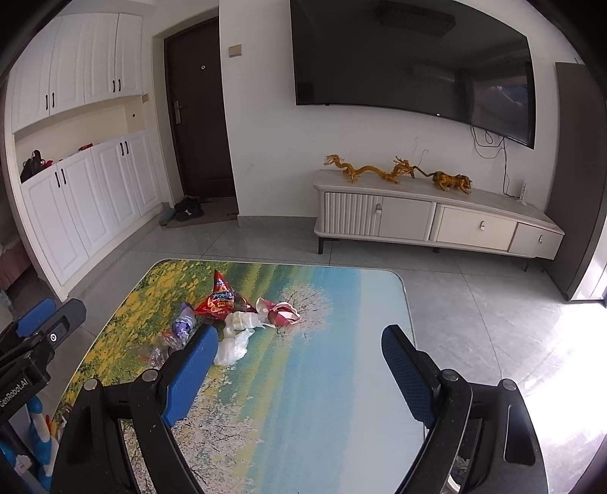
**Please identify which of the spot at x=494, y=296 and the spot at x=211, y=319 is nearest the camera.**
The spot at x=211, y=319.

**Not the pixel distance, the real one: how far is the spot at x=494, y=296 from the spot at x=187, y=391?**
1426 mm.

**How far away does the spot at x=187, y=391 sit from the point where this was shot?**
74 mm.

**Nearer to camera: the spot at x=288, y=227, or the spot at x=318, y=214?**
The spot at x=318, y=214.

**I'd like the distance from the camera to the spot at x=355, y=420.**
230 mm.

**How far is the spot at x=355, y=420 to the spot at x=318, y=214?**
1066 mm.

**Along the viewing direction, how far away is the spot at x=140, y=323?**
367 mm.

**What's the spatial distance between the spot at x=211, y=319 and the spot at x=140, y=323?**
158 mm.

